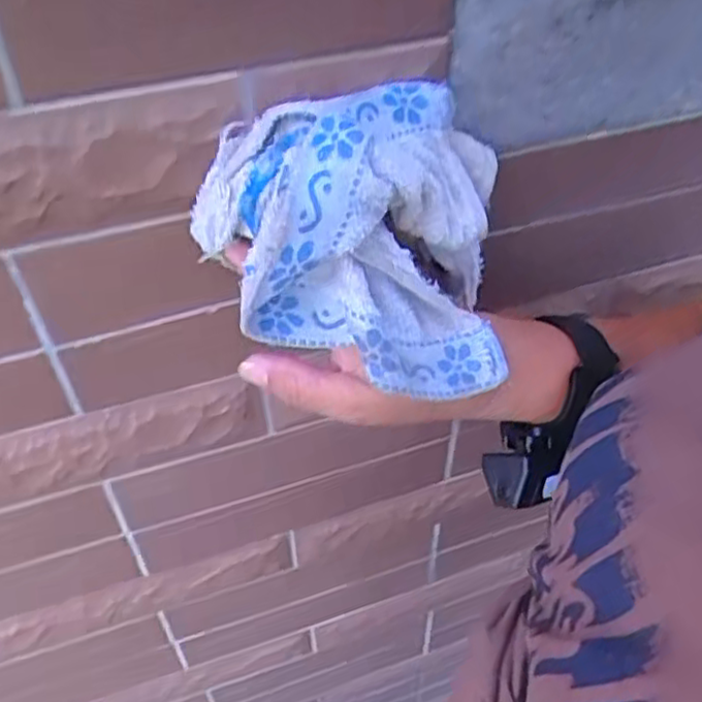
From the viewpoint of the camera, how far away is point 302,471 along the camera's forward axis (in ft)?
1.686

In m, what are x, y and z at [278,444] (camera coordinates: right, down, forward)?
(-0.048, 0.061, 0.483)

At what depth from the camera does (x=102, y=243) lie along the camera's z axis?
0.333 meters

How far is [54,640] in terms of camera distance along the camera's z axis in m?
0.555

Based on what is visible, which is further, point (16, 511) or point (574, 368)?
point (16, 511)

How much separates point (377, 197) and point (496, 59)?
0.104m

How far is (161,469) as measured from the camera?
18.11 inches

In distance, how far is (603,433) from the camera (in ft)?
0.975

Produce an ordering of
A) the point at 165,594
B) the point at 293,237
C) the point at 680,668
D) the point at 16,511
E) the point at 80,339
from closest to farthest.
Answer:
the point at 680,668, the point at 293,237, the point at 80,339, the point at 16,511, the point at 165,594

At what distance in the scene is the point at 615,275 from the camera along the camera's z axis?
0.486 metres

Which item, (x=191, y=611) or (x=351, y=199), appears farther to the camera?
(x=191, y=611)

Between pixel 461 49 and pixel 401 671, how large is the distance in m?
0.744

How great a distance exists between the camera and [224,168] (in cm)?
30.3

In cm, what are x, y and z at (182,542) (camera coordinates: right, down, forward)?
(-12.0, 13.6, 52.2)

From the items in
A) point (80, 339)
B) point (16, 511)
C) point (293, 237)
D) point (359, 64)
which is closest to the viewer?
point (293, 237)

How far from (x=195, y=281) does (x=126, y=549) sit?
0.234 m

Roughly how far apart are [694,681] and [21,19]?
32.5 cm

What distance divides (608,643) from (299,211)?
18.9cm

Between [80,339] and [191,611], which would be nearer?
[80,339]

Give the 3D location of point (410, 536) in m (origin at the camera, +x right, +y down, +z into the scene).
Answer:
(0.051, 0.160, 0.635)

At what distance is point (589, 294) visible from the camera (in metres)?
0.485

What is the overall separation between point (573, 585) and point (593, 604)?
0.012 m

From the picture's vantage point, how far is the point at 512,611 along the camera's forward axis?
0.373 m
